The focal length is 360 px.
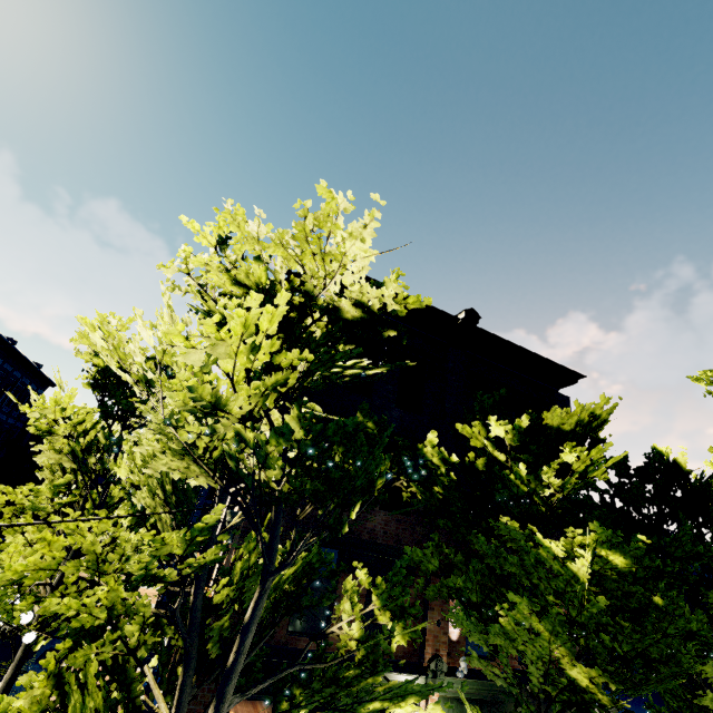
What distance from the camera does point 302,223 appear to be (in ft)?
14.4

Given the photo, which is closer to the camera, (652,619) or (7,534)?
(652,619)

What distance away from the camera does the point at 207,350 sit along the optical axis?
2.91 meters

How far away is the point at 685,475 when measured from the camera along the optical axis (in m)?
9.65

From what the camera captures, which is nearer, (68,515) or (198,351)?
(198,351)

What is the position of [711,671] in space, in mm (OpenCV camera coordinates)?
(7352, 6521, 7387)

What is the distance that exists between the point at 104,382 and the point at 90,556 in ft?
19.9

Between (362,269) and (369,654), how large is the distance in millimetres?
5076

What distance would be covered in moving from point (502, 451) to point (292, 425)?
546 cm

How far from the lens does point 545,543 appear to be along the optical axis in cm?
592

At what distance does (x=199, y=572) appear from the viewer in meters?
4.49

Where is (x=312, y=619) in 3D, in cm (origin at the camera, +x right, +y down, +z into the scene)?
(-126, 754, 1020)

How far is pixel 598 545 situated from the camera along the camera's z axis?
5.91 metres

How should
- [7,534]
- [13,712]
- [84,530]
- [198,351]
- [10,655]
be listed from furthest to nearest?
1. [10,655]
2. [7,534]
3. [84,530]
4. [13,712]
5. [198,351]

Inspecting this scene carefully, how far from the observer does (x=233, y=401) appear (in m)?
3.31

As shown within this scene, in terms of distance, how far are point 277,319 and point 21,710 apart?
239 inches

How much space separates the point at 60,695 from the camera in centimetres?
468

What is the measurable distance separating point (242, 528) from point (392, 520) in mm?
4045

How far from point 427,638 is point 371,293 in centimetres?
908

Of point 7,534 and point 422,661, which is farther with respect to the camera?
point 7,534

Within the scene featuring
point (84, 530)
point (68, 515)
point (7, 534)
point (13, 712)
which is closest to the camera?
point (13, 712)

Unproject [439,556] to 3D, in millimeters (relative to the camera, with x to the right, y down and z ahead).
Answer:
(1730, 4168, 7430)

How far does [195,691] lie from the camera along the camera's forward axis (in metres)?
4.96
